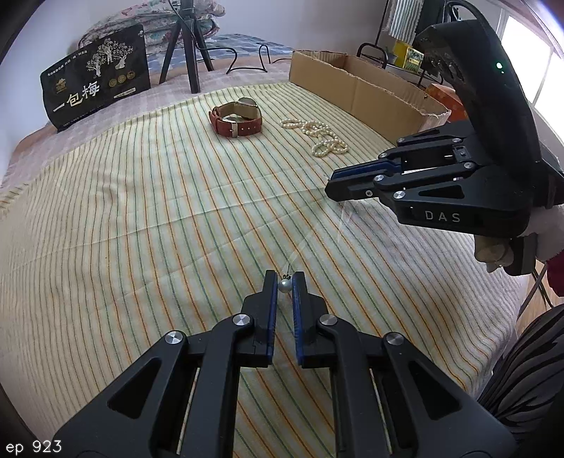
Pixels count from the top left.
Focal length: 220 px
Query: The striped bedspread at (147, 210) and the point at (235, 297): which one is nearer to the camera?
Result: The point at (235, 297).
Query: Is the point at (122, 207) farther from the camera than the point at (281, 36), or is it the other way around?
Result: The point at (281, 36).
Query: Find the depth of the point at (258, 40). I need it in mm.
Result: 835 mm.
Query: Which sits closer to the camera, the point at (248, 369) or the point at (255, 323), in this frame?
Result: The point at (255, 323).
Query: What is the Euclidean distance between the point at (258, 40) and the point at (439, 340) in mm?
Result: 1292 mm.
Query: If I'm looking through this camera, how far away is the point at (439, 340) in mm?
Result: 111 mm.
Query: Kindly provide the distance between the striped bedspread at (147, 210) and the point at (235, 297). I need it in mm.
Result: 98 mm.
